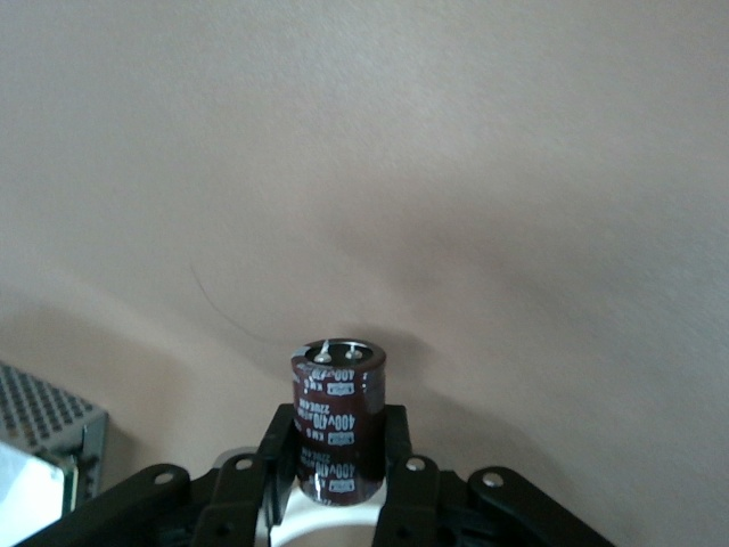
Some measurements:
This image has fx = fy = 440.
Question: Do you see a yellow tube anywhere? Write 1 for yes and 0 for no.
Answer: 0

Question: Please identify which of pixel [16, 255] and pixel [686, 120] is nearest the camera.
Answer: Pixel [686, 120].

